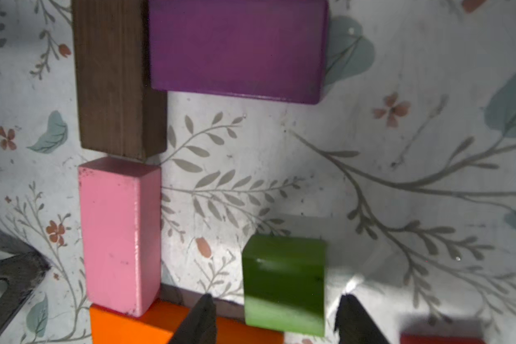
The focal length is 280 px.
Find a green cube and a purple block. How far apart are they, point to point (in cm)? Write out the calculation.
Green cube: pixel (284, 281), depth: about 9.9 cm
Purple block: pixel (237, 48), depth: about 8.7 cm
Difference across the image: about 7.5 cm
Depth difference = 9.9 - 8.7 = 1.2 cm
Straight-line distance = sqrt(difference across the image^2 + depth difference^2) = sqrt(7.5^2 + 1.2^2) = 7.6 cm
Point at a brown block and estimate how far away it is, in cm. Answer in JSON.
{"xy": [117, 62], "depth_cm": 9.8}
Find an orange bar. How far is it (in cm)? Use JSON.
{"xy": [136, 341], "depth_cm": 12.4}
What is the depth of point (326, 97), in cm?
9.8
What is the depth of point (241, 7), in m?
0.085
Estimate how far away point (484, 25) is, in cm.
8.3
